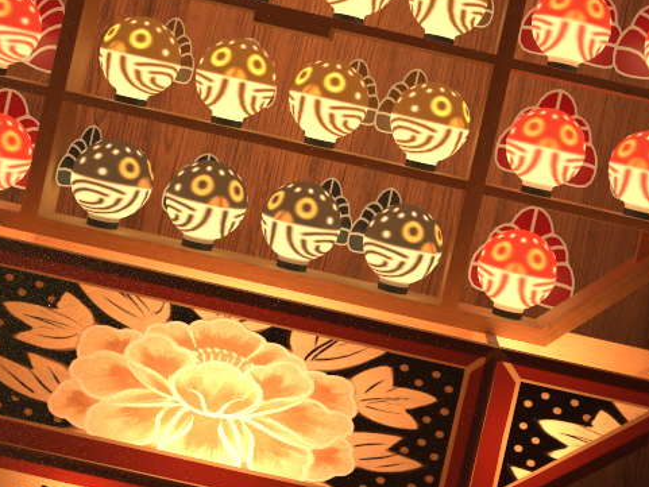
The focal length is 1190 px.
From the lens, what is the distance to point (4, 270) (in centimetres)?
196

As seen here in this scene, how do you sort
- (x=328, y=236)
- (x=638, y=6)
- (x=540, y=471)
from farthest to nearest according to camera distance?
(x=638, y=6), (x=328, y=236), (x=540, y=471)

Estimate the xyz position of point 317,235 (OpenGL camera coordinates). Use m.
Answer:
(-0.01, 0.01, -2.04)

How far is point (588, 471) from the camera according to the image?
192cm

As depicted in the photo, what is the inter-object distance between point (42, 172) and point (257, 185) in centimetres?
69

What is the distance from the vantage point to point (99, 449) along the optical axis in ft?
6.49

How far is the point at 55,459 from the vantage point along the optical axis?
78.2 inches

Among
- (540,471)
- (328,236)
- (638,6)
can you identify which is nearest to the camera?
(540,471)

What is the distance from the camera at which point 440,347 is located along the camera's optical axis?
6.31 feet

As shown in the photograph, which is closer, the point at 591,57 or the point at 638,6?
the point at 591,57

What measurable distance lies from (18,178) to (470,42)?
1034mm

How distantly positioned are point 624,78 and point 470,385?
99 centimetres

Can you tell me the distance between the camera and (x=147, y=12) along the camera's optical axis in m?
2.65

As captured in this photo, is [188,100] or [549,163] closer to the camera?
[549,163]

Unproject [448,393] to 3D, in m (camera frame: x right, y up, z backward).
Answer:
(0.20, -0.24, -1.93)

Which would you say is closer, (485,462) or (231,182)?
(485,462)

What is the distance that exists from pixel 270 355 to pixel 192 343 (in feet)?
0.41

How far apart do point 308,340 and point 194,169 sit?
37 centimetres

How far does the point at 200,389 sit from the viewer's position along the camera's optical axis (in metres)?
1.96

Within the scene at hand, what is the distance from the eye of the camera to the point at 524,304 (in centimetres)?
205

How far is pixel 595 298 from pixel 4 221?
1.01m

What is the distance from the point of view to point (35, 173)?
6.79 feet

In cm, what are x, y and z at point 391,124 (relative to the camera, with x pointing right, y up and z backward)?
(12, 21, -205)
